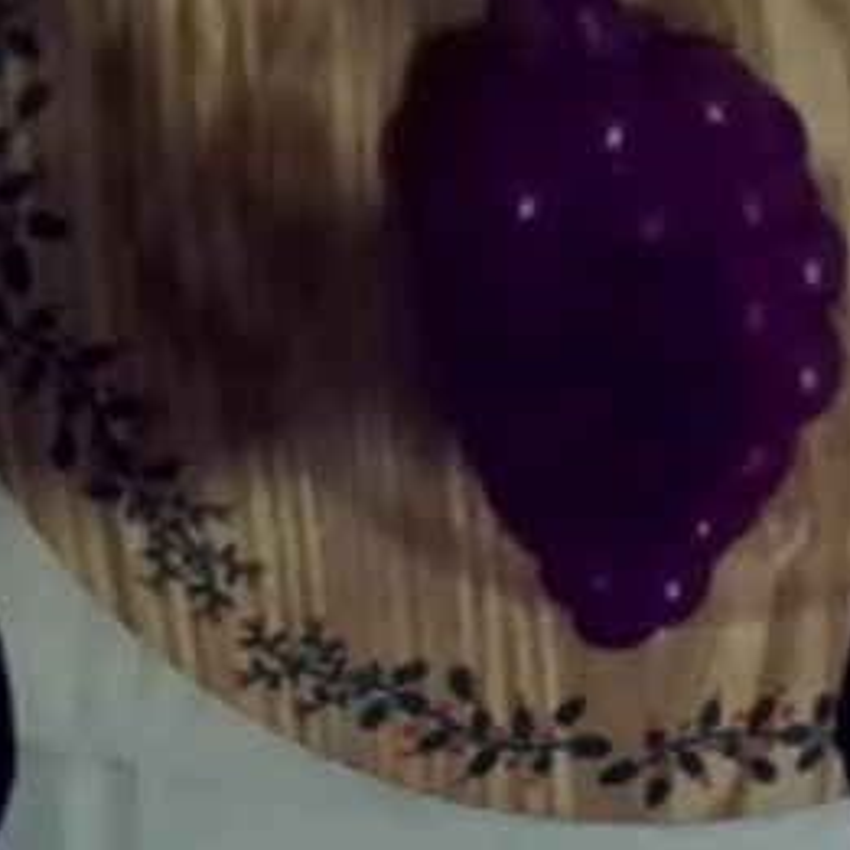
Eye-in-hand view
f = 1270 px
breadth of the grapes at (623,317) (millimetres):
87
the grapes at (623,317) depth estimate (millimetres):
231
